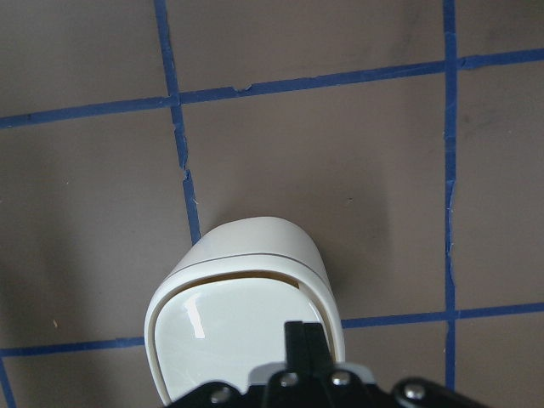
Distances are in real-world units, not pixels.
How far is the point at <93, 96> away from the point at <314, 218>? That's roughly 0.229 metres.
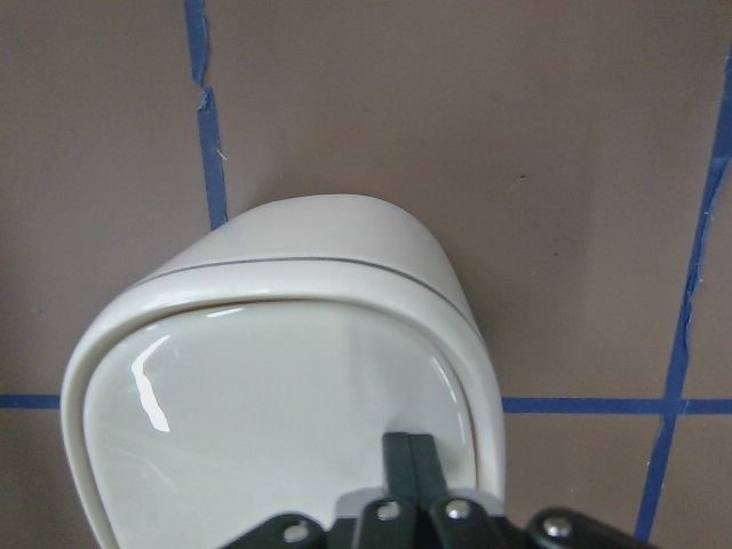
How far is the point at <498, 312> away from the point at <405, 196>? That's roughly 0.080 metres.
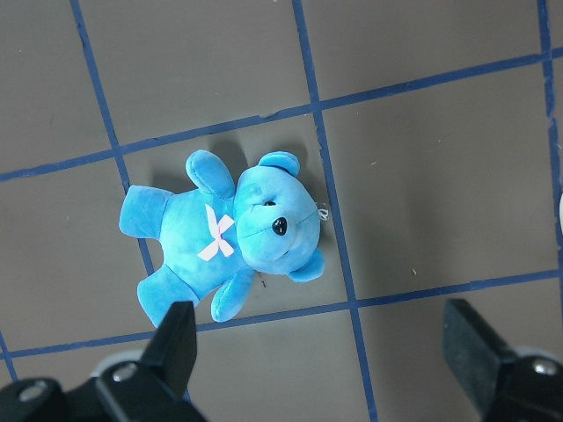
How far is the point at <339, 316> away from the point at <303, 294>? That's roughly 0.049 metres.
